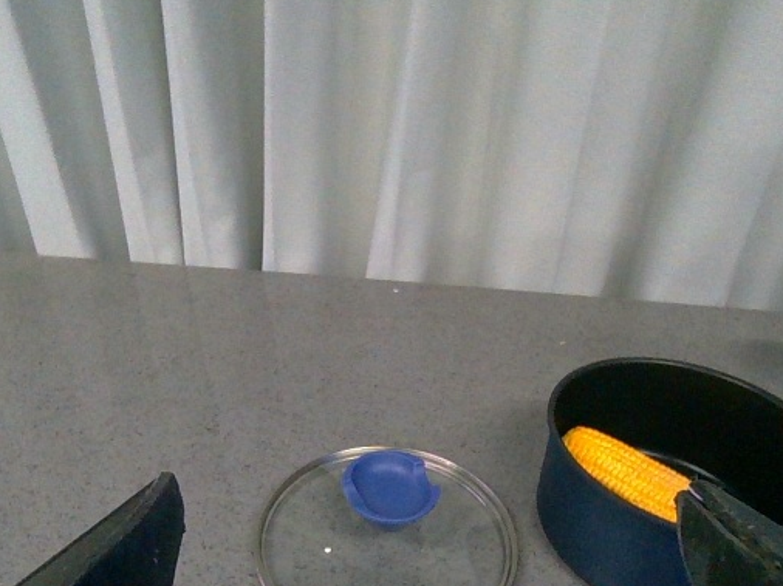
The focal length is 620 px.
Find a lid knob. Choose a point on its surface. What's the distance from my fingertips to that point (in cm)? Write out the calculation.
Where the fingertips would meet: at (420, 499), depth ≈ 10.2 cm
Lid knob: at (387, 487), depth ≈ 37.6 cm
Forward = object depth − fingertip depth = 37.6 − 10.2 = 27.4 cm
Right of the fingertips ≈ 0.4 cm
Down from the fingertips ≈ 5.1 cm
Straight-line distance = √(forward² + right² + down²) = √(27.4² + 0.4² + 5.1²) = 27.9 cm
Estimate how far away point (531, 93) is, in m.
0.610
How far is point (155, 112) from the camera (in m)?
0.671
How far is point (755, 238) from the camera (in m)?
0.674
